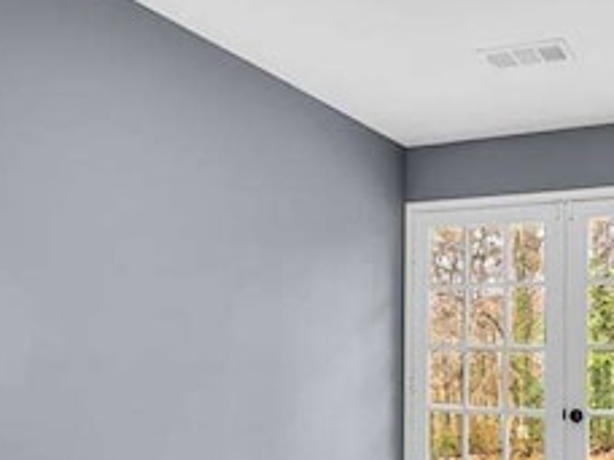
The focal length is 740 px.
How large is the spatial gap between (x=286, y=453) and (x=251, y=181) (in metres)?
1.20

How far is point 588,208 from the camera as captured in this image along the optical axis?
3739 millimetres

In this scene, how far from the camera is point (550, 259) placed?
3.82 m

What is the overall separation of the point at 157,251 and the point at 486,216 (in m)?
1.93

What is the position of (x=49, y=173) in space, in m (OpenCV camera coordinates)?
(-0.72, -0.14, 2.61)

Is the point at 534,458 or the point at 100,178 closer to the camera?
the point at 100,178

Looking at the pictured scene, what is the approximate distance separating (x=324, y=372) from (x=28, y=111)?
1730mm

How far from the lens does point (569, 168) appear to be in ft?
12.6

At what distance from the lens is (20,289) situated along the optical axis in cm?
247

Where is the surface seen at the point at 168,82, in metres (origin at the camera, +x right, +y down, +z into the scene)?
(-0.45, -0.51, 3.06)

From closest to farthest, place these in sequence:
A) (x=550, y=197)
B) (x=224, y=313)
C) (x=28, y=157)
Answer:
(x=28, y=157) → (x=224, y=313) → (x=550, y=197)

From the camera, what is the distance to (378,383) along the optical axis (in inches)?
159

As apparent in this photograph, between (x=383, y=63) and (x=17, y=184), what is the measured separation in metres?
1.50

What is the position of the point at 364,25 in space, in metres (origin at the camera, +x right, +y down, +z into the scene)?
(0.25, -0.75, 2.96)

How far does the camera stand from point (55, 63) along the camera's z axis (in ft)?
8.81

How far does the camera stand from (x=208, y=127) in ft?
10.5

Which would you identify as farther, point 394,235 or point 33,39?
point 394,235

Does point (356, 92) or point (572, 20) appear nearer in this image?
point (572, 20)

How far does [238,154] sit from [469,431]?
192cm

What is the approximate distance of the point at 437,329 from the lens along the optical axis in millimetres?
4202

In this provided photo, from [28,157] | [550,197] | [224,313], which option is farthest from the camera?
[550,197]

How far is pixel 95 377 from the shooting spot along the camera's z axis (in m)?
2.65

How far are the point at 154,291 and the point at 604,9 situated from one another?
1907 mm
